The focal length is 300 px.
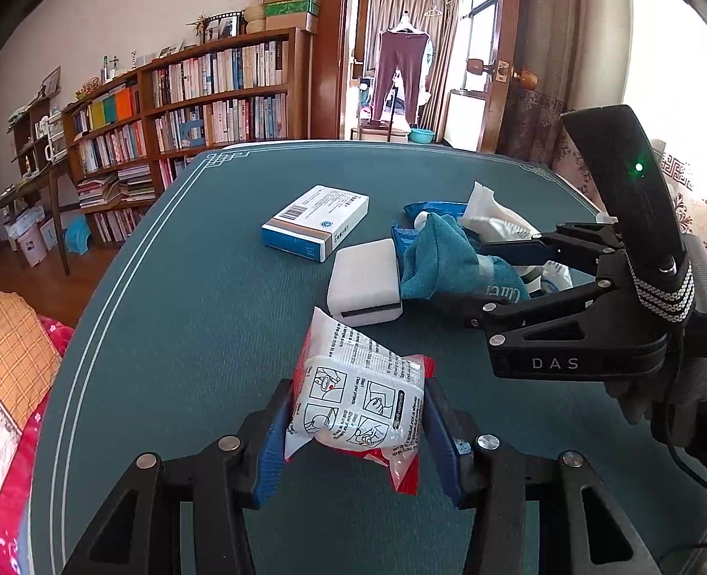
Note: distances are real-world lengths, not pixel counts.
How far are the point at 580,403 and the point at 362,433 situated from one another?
17.8 cm

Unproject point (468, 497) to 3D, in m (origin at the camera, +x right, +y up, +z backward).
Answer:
(0.029, -0.052, -0.057)

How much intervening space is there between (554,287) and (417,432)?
0.175 metres

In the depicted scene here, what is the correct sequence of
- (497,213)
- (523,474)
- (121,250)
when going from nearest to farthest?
(523,474) → (497,213) → (121,250)

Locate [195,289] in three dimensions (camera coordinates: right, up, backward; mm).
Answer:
(-130, 0, -220)

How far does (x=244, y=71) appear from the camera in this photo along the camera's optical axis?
3.195ft

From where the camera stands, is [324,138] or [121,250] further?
[324,138]

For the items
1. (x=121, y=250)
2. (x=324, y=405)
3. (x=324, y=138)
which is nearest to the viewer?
(x=324, y=405)

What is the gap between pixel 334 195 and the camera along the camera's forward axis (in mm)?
300

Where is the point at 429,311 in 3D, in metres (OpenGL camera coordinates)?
(0.055, -0.018, -0.212)

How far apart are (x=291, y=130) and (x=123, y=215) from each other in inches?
47.98

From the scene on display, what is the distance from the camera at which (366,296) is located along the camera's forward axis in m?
0.181

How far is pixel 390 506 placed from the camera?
0.381 ft

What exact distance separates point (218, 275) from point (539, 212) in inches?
16.69

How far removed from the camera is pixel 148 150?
1143mm

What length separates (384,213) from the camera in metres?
0.319

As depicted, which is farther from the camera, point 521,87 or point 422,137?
point 422,137

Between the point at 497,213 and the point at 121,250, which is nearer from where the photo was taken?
the point at 497,213

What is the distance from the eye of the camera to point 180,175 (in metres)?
0.408

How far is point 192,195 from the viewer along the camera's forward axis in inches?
13.72

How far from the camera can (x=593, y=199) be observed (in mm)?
592

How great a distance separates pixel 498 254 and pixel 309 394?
167 mm

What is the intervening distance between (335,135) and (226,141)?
0.519 meters
